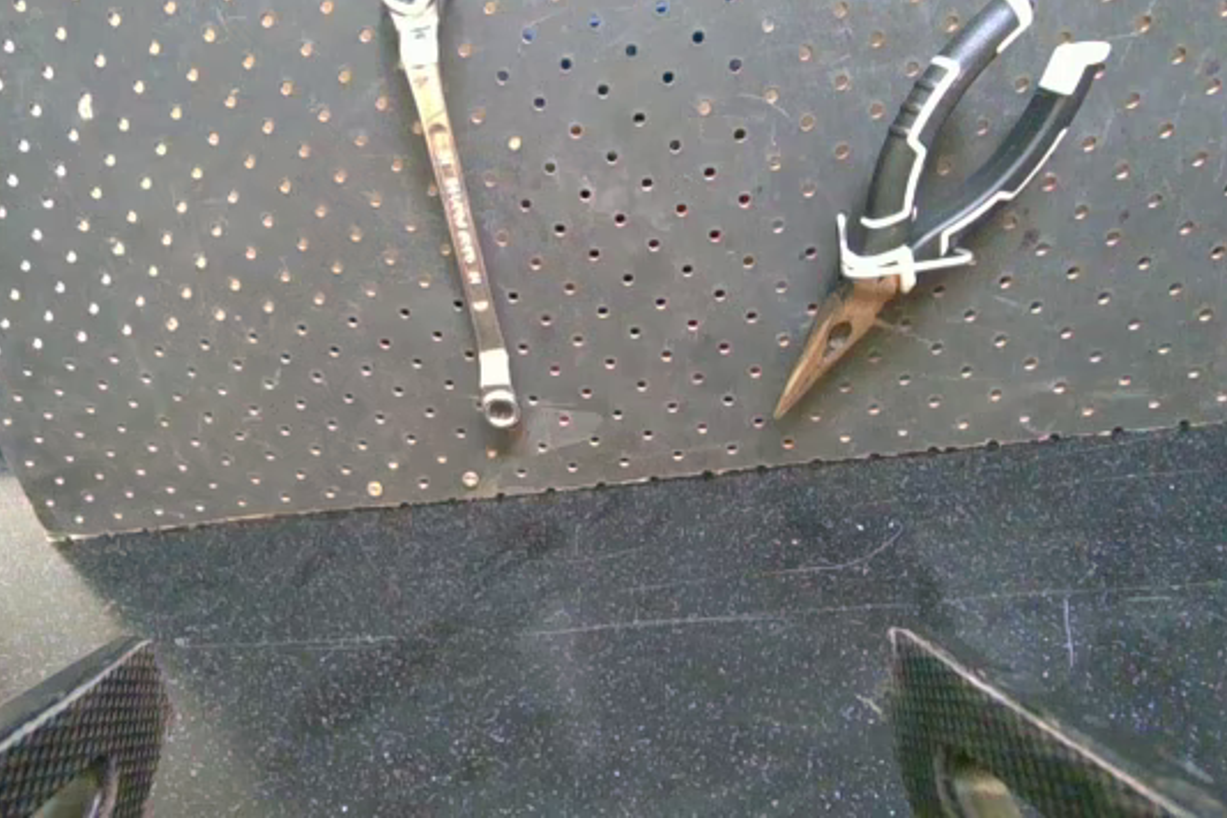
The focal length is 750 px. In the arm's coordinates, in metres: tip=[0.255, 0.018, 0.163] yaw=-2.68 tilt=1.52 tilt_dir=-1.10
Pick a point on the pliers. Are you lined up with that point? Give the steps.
Pliers: pixel (898, 243)
Where the gripper would land, going straight down: below the image
Gap right in the image: about 0.132 m
Gap up in the image: about 0.216 m
Image right, in the arm's axes = (cos(yaw), sin(yaw)) = (cos(-2.68), sin(-2.68)) = (-0.895, -0.445)
Image up, in the arm's axes = (-sin(yaw), cos(yaw)) = (0.445, -0.895)
Move = gap right * image right + gap up * image up = 0.132 * (-0.895, -0.445) + 0.216 * (0.445, -0.895) = (-0.022, -0.252) m
Goal = tip + move = (0.255, 0.018) + (-0.022, -0.252) = (0.233, -0.234) m
Distance to move = sqrt((-0.022)^2 + (-0.252)^2) = 0.253 m
Lined up (within 0.02 m)? 0.253 >= 0.02, so no
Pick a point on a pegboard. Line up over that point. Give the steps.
Pegboard: pixel (136, 150)
Where the gripper would land, going straight down: below the image
Gap right in the image: about -0.175 m
Gap up in the image: about 0.263 m
Image right, in the arm's axes = (cos(yaw), sin(yaw)) = (cos(-2.68), sin(-2.68)) = (-0.895, -0.445)
Image up, in the arm's axes = (-sin(yaw), cos(yaw)) = (0.445, -0.895)
Move = gap right * image right + gap up * image up = -0.175 * (-0.895, -0.445) + 0.263 * (0.445, -0.895) = (0.274, -0.158) m
Goal = tip + move = (0.255, 0.018) + (0.274, -0.158) = (0.529, -0.140) m
Distance to move = sqrt(0.274^2 + (-0.158)^2) = 0.316 m
Lined up already (within 0.02 m)? 0.316 >= 0.02, so no
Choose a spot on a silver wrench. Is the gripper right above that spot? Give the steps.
Silver wrench: pixel (413, 21)
Where the gripper would land, going straight down: below the image
Gap right in the image: about -0.036 m
Gap up in the image: about 0.237 m
Image right, in the arm's axes = (cos(yaw), sin(yaw)) = (cos(-2.68), sin(-2.68)) = (-0.895, -0.445)
Image up, in the arm's axes = (-sin(yaw), cos(yaw)) = (0.445, -0.895)
Move = gap right * image right + gap up * image up = -0.036 * (-0.895, -0.445) + 0.237 * (0.445, -0.895) = (0.138, -0.196) m
Goal = tip + move = (0.255, 0.018) + (0.138, -0.196) = (0.393, -0.178) m
Distance to move = sqrt(0.138^2 + (-0.196)^2) = 0.240 m
Lined up (within 0.02 m)? 0.240 >= 0.02, so no
